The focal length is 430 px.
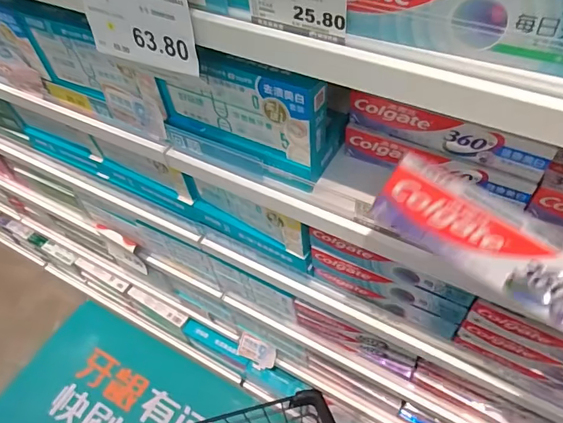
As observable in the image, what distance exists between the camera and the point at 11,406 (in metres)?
1.424

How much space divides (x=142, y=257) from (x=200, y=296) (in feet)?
0.603

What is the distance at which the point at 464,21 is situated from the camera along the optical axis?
1.011 ft

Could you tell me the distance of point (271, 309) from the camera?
2.977 ft

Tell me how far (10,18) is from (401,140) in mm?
554

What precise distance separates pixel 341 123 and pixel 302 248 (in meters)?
0.194

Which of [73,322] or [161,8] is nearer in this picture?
[161,8]

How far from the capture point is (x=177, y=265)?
1007 millimetres

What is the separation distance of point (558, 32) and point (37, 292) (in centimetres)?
204.2

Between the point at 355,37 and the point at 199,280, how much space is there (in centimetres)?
76.0

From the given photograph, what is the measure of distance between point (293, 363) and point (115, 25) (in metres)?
0.916

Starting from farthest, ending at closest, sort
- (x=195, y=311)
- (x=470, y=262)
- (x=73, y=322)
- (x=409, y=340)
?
(x=73, y=322)
(x=195, y=311)
(x=409, y=340)
(x=470, y=262)

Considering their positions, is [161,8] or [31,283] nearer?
[161,8]

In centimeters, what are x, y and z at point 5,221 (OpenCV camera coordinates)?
(-101.8, 3.8, 159.5)

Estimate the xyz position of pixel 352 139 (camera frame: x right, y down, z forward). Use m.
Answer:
(0.091, -0.093, 0.557)

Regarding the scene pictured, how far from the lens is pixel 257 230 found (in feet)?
2.233

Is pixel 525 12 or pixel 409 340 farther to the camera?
pixel 409 340

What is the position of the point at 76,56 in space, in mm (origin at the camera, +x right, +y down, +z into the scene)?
(-282, -212, 593)

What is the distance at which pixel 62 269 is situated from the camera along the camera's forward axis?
1.613 metres

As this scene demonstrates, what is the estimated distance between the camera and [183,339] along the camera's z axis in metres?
1.348

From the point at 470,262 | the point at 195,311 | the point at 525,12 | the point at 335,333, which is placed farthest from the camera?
the point at 195,311

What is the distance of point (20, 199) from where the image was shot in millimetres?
1371

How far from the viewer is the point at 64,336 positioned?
5.164 ft
